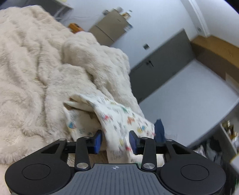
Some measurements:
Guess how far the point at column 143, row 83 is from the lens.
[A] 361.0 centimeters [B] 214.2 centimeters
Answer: B
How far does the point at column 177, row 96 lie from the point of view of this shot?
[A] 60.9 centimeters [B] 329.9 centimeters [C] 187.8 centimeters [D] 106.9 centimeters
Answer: C
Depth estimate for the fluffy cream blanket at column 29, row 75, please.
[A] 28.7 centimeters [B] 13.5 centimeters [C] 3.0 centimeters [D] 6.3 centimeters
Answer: A
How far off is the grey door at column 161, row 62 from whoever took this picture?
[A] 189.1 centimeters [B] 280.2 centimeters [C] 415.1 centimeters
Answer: A
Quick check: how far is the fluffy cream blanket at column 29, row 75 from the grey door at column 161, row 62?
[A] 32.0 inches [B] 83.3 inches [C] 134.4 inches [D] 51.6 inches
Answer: B
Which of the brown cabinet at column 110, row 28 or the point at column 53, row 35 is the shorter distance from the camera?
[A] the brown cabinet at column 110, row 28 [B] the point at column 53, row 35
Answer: B
